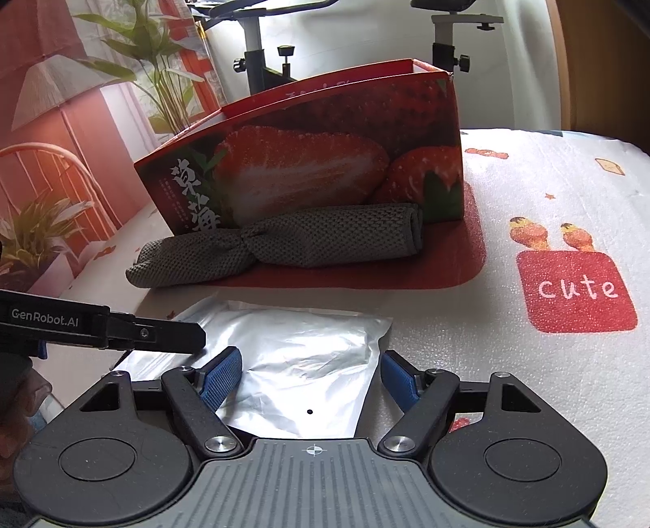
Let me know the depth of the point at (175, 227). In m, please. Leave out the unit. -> 0.317
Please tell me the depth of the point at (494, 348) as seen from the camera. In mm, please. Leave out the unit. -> 150
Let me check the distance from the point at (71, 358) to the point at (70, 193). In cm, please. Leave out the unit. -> 36.1
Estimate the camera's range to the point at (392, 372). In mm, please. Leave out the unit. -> 119
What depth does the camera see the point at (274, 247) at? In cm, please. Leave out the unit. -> 25.9
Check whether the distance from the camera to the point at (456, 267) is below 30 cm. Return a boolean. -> true
